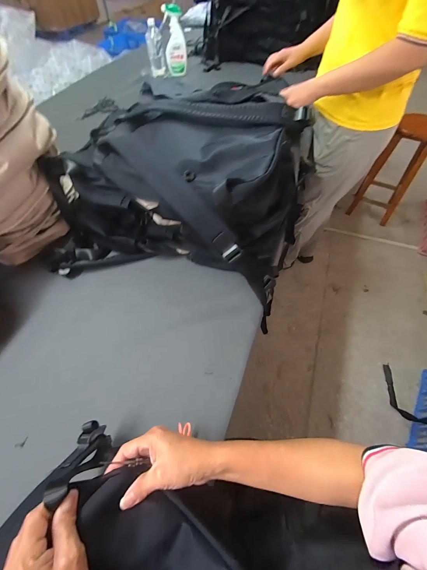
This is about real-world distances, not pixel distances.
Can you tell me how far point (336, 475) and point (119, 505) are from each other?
24.5 cm

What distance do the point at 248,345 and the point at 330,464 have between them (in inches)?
9.56

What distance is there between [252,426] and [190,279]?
34.97 inches

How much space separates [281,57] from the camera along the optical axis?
1.03 metres

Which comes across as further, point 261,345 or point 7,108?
point 261,345

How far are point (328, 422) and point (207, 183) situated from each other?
121.1cm

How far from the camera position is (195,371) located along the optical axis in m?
0.48

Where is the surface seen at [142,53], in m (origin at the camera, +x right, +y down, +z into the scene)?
(-0.403, -1.320, 1.413)

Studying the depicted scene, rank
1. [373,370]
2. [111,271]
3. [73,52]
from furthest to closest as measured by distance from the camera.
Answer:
[73,52], [373,370], [111,271]

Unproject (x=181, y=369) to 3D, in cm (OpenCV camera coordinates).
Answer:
(-6.4, 16.6, 48.9)

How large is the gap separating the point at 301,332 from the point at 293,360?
0.18 meters

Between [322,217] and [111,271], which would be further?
[322,217]

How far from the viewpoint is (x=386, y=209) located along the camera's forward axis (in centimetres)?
200.6

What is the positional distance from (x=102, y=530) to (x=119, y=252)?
0.53 meters

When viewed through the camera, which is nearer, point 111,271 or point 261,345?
point 111,271

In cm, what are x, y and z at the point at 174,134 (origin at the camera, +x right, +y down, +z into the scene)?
(-7.4, -28.8, 47.5)

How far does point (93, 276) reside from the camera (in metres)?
0.62

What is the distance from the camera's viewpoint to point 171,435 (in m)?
0.30

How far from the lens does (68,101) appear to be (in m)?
1.43

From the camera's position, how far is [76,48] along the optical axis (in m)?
1.55

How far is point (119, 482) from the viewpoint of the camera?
280 millimetres

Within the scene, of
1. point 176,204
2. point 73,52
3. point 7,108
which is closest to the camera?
point 176,204

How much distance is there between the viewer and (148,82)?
128.2 centimetres
